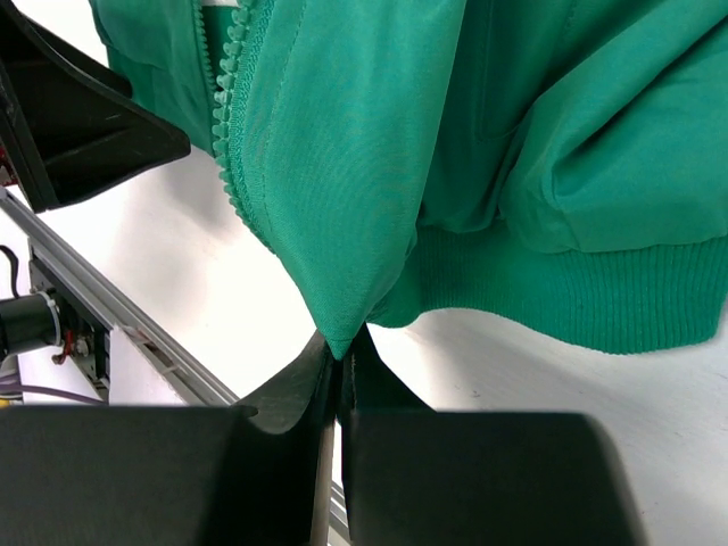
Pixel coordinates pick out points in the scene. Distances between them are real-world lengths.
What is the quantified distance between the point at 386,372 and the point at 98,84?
0.19 metres

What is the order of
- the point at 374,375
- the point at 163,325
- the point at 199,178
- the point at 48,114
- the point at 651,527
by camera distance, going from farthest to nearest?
the point at 163,325 → the point at 199,178 → the point at 48,114 → the point at 651,527 → the point at 374,375

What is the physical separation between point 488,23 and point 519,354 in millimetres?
115

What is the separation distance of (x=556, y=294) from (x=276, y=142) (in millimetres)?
102

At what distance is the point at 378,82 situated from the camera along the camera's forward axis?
4.04 inches

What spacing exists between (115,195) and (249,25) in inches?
12.69

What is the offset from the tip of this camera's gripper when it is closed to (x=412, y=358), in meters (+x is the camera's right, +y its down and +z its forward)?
(0.029, 0.020, 0.058)

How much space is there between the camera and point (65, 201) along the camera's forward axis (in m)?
0.21

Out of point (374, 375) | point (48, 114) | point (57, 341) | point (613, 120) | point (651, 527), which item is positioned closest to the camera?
point (374, 375)

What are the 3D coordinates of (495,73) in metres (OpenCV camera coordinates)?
(0.040, -0.063, 0.134)

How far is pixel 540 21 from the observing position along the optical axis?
12.5 centimetres

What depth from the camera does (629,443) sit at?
0.15 m

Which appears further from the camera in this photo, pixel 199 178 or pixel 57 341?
pixel 57 341

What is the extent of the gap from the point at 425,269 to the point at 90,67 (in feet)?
0.81

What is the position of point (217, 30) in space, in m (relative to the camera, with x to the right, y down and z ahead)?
(-0.075, -0.127, 0.225)

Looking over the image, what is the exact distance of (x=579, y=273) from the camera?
0.464 ft

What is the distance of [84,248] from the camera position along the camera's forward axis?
1.481 feet

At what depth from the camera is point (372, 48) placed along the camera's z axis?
0.334 ft

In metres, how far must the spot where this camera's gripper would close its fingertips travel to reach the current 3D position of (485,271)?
0.06

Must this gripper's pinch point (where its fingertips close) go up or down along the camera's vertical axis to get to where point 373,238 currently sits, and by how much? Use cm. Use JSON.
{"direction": "up", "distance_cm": 2.6}

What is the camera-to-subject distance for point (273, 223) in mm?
114

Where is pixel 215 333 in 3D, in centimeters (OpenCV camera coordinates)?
(-10.6, 3.9, 31.7)

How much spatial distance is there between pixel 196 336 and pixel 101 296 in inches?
7.11

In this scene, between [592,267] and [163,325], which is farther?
[163,325]

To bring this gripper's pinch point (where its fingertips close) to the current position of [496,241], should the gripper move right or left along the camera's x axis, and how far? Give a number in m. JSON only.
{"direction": "right", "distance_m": 0.053}

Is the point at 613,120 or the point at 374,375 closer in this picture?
the point at 374,375

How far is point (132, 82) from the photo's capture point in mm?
282
